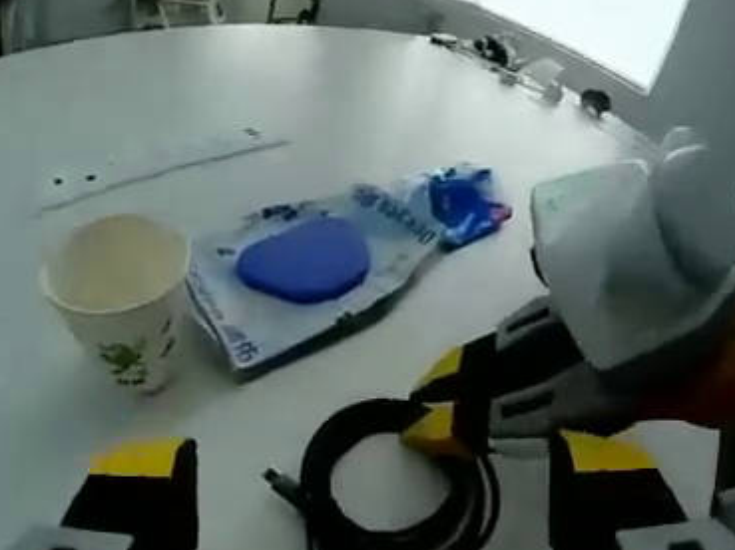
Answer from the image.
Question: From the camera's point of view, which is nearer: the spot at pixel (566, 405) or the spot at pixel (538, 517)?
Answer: the spot at pixel (566, 405)

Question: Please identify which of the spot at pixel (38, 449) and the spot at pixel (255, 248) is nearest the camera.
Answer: the spot at pixel (38, 449)

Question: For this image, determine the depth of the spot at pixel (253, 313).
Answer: ~0.265 metres

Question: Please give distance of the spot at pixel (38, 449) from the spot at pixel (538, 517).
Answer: ~0.286 metres

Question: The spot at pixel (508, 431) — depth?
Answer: ~0.169 metres

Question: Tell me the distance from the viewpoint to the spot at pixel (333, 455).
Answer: ~0.211 metres

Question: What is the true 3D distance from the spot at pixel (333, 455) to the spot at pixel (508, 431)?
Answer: ~0.094 metres

